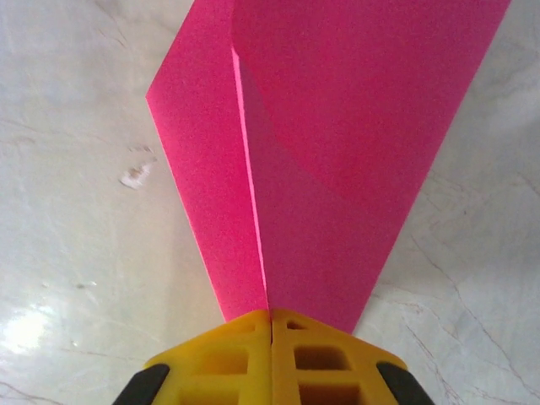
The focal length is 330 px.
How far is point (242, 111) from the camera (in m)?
0.10
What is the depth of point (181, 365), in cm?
6.4
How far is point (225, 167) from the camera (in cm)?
9.6
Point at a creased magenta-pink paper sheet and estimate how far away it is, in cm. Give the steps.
Location: (302, 113)
Edge pixels: (163, 61), (421, 184)
Size in the image = sqrt((421 - 163)^2 + (184 - 61)^2) = 286 px
True size: about 9.3 cm
Depth = focal length * true size / size in the image = 330 * 9.3 / 286 = 10.7 cm
